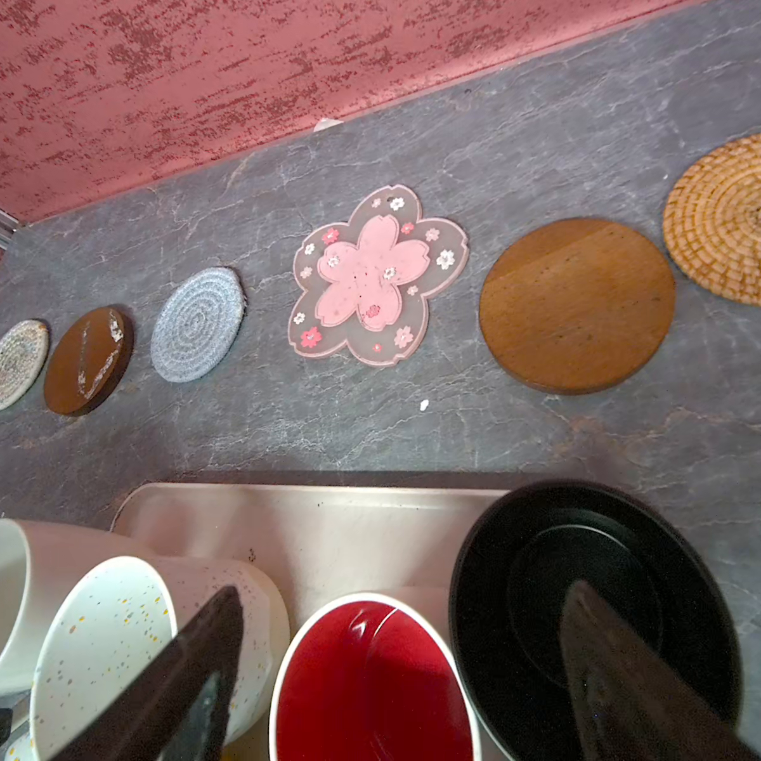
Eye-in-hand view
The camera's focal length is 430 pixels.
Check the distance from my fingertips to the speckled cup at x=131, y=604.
216 millimeters.
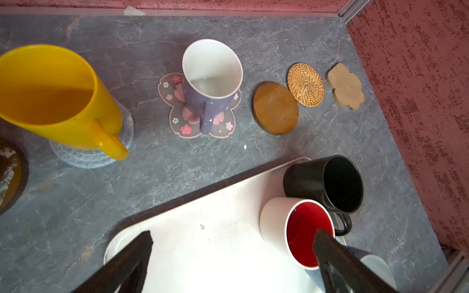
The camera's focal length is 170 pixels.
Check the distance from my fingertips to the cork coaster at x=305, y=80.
403 millimeters.
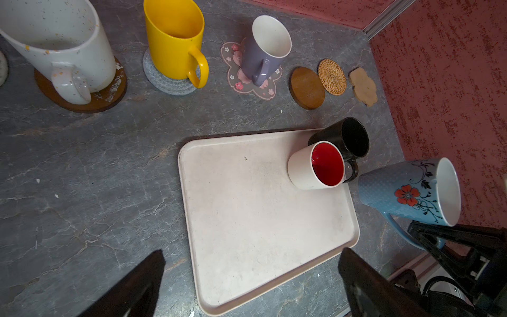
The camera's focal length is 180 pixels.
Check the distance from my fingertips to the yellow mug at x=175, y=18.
357 millimeters.
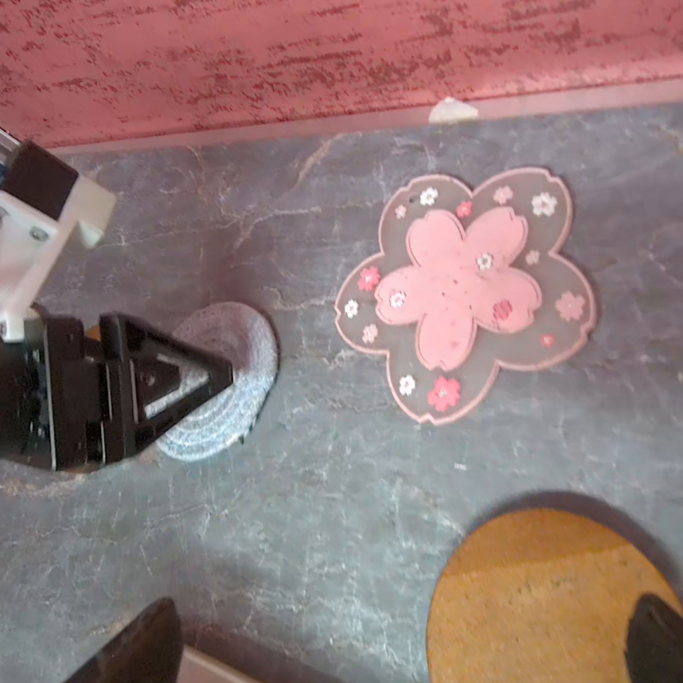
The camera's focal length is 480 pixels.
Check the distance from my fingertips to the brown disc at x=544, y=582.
138 millimeters.
